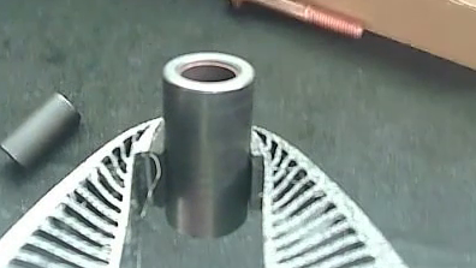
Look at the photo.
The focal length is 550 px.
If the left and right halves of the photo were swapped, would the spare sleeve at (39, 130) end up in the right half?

Yes

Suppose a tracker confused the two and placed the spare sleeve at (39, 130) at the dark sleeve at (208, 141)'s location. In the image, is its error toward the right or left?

Right

